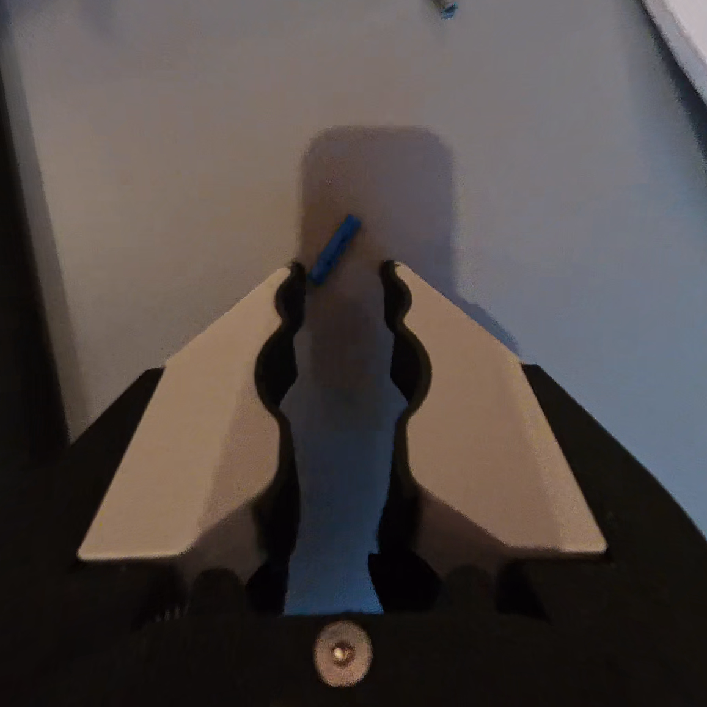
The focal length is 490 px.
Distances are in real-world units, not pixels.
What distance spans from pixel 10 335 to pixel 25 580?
0.105 meters

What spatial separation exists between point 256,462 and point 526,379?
2.00 inches

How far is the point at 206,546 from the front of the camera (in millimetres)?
67

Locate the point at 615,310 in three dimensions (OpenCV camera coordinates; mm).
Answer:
(82, -15, 154)

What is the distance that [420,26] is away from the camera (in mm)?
155

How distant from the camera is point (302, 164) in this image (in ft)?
0.509

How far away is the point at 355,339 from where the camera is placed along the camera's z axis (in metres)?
0.155

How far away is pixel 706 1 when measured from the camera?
5.64 inches

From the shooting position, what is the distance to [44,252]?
15.5 centimetres

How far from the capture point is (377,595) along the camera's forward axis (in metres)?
0.154

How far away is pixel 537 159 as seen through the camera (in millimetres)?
154

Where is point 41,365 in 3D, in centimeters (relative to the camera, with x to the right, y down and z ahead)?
(-9.4, 0.3, 14.9)

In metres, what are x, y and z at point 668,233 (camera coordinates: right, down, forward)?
(0.100, -0.039, 0.154)

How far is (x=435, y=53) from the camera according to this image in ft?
0.508
